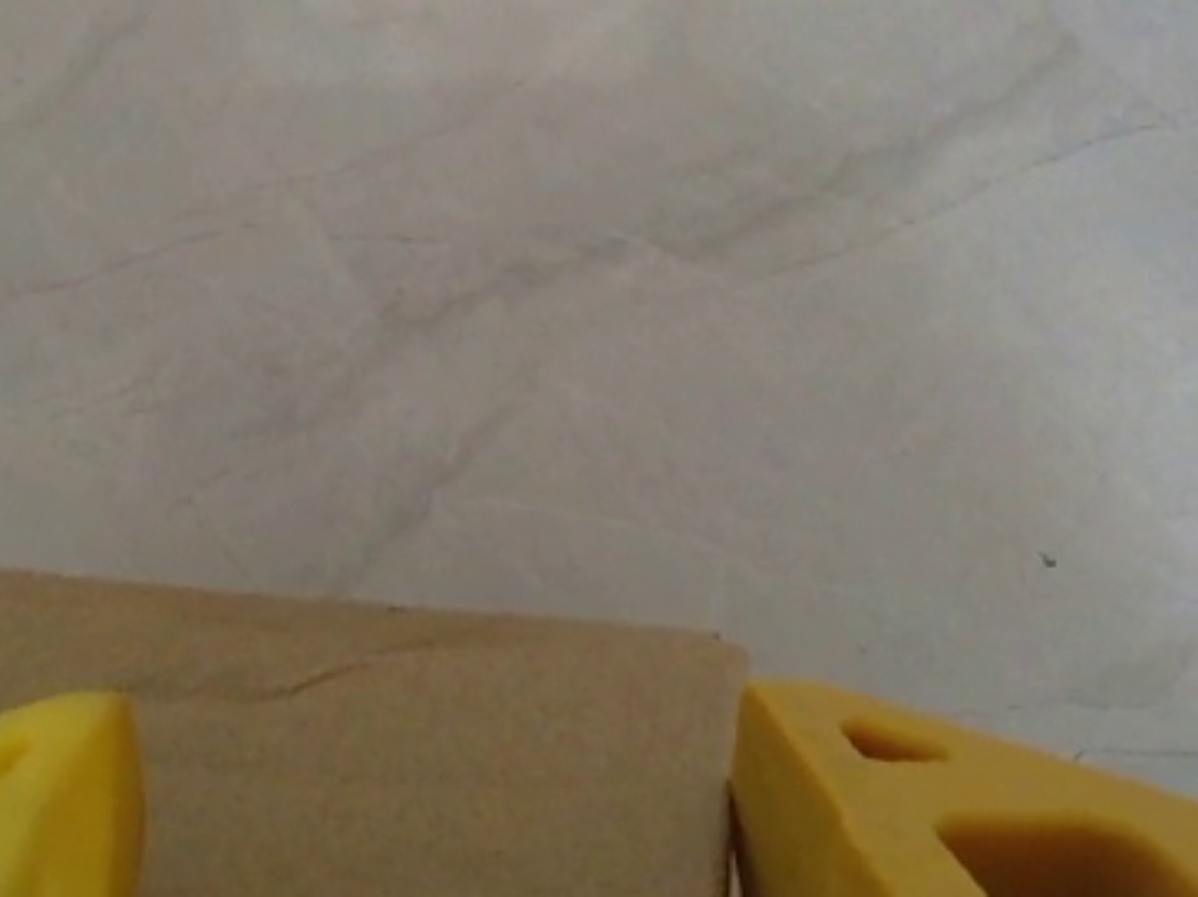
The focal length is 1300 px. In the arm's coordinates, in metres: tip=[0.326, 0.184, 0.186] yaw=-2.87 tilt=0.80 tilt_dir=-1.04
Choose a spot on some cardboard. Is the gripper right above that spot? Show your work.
Cardboard: pixel (437, 832)
Going straight down, the gripper lands at: (450, 759)
Gap right in the image ≈ 0.000 m
Gap up in the image ≈ -0.005 m
Image right, in the arm's axes = (cos(yaw), sin(yaw)) = (cos(-2.87), sin(-2.87)) = (-0.963, -0.268)
Image up, in the arm's axes = (-sin(yaw), cos(yaw)) = (0.268, -0.963)
Move = gap right × image right + gap up × image up = 0.000 × (-0.963, -0.268) + (-0.005) × (0.268, -0.963) = (-0.001, 0.005) m
Target = tip + move = (0.326, 0.184) + (-0.001, 0.005) = (0.325, 0.189) m
Length of the move = √((-0.001)² + 0.005²) = 0.005 m
Lined up (within 0.02 m)? 0.005 < 0.02, so yes
